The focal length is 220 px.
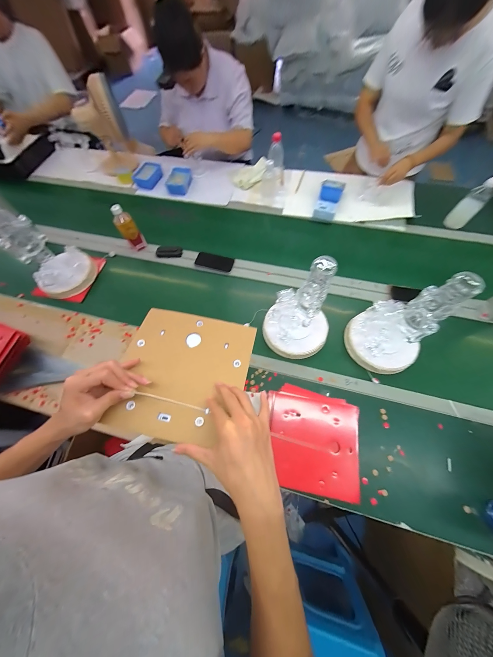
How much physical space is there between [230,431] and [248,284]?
689 mm

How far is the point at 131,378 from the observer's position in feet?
1.08

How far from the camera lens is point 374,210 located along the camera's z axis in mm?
1040

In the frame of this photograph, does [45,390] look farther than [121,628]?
Yes

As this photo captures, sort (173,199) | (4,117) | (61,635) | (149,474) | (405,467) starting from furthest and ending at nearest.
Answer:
(4,117)
(173,199)
(405,467)
(149,474)
(61,635)

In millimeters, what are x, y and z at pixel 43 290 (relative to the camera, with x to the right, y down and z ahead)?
(-759, -141, 825)

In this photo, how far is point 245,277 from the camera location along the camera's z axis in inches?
34.47

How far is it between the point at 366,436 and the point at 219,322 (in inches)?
21.27

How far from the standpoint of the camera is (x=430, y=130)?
2.895ft

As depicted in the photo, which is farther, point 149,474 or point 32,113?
point 32,113

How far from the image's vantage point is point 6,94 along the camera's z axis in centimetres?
134.8

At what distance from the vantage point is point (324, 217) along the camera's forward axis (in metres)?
0.96

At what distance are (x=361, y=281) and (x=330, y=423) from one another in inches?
20.87

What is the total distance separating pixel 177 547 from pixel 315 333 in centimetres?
60.1

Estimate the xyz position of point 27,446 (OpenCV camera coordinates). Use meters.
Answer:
(-0.301, 0.162, 0.302)

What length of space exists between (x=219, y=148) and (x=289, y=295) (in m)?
0.94

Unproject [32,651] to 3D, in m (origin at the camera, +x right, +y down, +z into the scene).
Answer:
(-0.110, 0.166, 0.113)

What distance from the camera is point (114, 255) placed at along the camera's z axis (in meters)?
0.94

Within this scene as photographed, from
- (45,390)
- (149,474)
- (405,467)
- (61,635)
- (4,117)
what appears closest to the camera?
(61,635)

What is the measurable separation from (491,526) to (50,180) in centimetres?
224.7

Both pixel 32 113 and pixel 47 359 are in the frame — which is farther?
pixel 32 113

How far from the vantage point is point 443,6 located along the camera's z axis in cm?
58.2

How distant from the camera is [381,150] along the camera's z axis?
3.304ft
